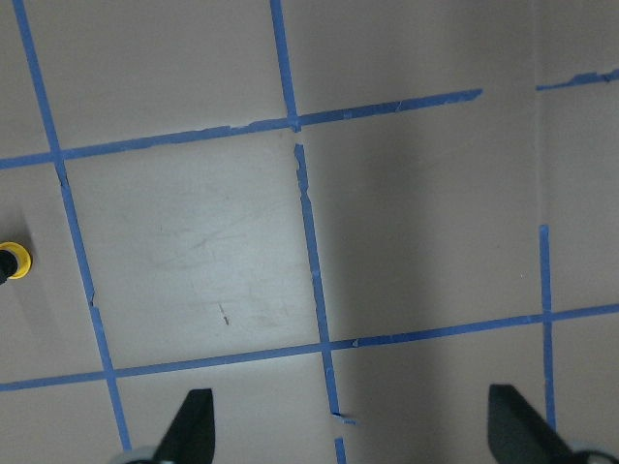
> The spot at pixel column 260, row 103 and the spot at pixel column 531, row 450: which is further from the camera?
spot at pixel column 260, row 103
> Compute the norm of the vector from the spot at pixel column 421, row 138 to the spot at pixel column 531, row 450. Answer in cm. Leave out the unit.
36.9
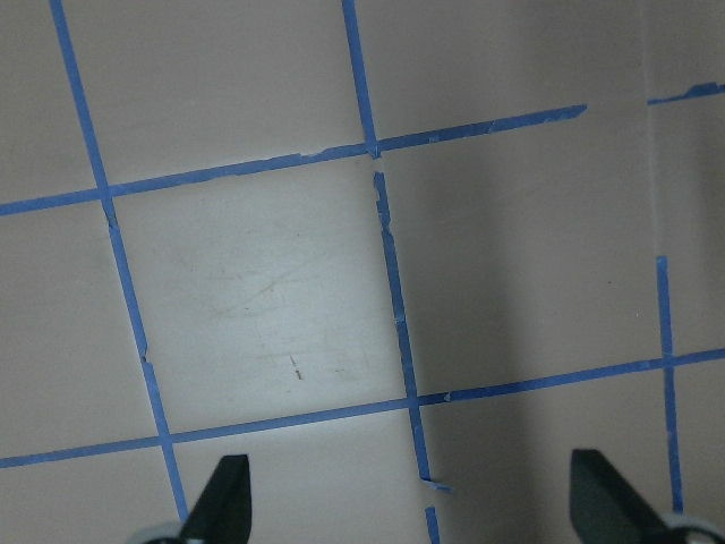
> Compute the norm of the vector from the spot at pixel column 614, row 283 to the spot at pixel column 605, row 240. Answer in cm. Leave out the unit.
4.1
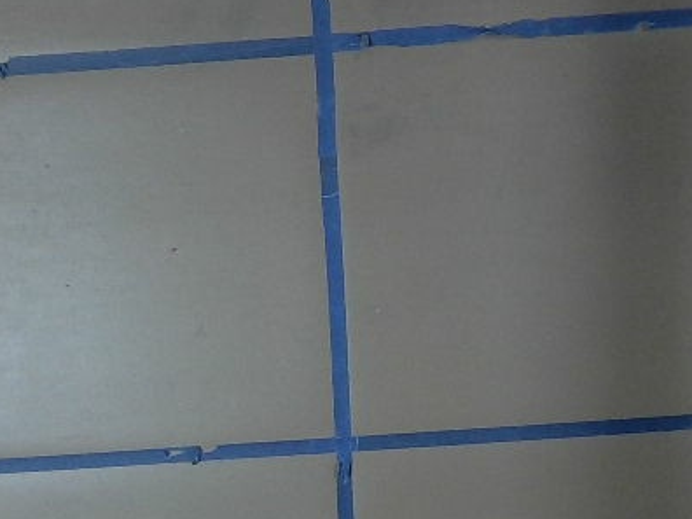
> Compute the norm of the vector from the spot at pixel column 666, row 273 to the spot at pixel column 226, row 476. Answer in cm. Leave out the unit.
29.4
